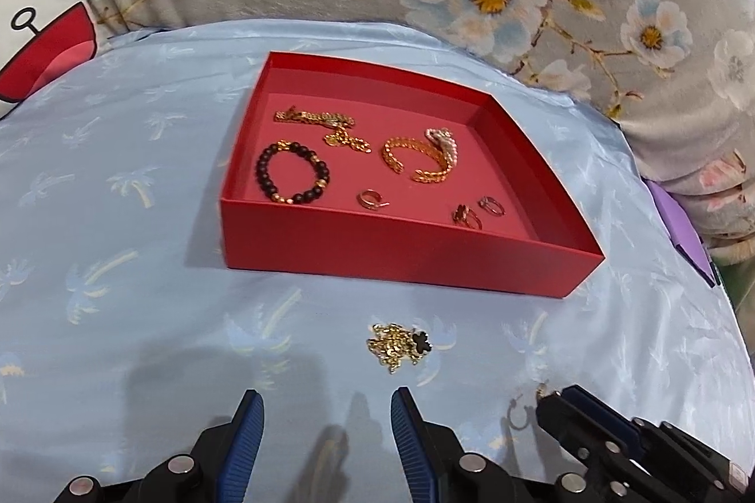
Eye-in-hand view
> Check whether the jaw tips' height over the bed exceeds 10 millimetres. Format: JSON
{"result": true}
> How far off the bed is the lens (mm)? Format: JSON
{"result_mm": 156}
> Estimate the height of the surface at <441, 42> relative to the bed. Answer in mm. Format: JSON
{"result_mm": 54}
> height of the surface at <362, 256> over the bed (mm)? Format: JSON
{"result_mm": 20}
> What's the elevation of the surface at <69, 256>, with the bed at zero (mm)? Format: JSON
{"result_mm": 0}
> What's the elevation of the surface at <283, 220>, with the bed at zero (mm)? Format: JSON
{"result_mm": 40}
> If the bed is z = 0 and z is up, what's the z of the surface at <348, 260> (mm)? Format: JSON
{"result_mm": 15}
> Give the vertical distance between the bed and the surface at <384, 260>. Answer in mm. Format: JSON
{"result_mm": 18}
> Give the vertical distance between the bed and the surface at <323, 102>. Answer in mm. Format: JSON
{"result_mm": 0}
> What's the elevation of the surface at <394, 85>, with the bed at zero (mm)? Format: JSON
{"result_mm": 30}
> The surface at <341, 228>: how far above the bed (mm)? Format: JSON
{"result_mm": 39}
